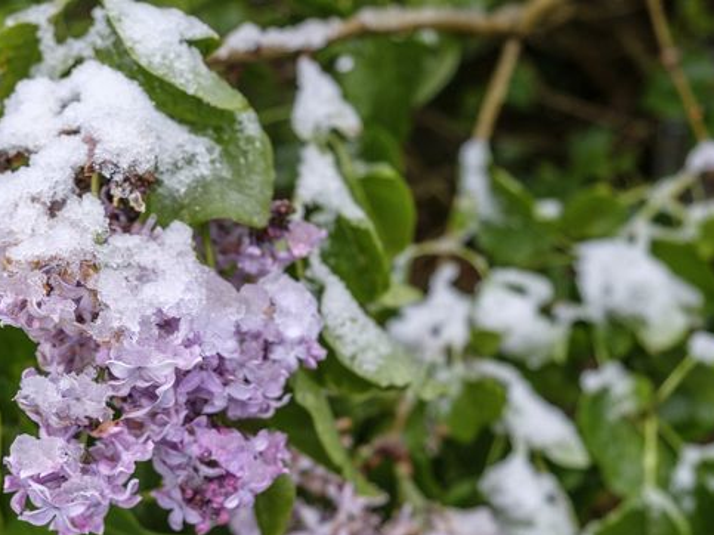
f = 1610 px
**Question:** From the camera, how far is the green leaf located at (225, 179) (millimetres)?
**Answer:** The camera is 509 millimetres from the green leaf located at (225, 179).

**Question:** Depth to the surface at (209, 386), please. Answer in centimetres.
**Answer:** Maybe 46.0 centimetres.

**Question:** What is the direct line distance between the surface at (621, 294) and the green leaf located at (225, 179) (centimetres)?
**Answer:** Best guess: 30.1 centimetres.

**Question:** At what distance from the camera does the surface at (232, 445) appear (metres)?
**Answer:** It's roughly 0.470 metres from the lens.

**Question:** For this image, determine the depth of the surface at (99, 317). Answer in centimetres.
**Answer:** It's about 44.2 centimetres away.

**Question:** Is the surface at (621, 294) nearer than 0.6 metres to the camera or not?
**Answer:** No

